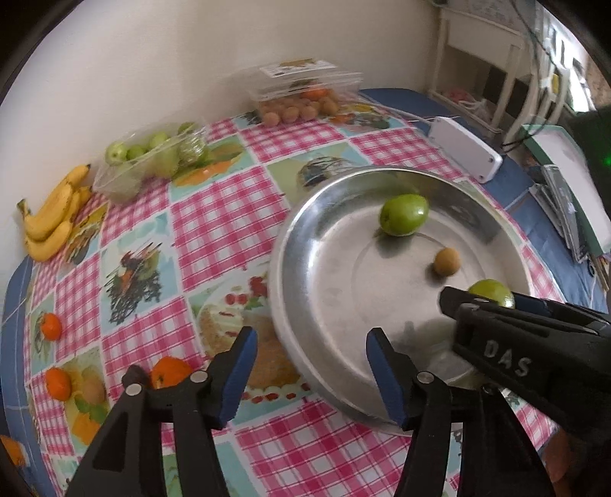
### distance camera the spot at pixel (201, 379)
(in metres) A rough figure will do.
0.07m

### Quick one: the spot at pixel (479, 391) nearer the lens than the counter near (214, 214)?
yes

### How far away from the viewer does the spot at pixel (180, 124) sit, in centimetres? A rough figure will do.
29cm

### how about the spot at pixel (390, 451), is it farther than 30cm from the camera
no

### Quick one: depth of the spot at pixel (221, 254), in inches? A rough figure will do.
8in

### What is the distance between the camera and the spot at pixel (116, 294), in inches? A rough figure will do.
7in

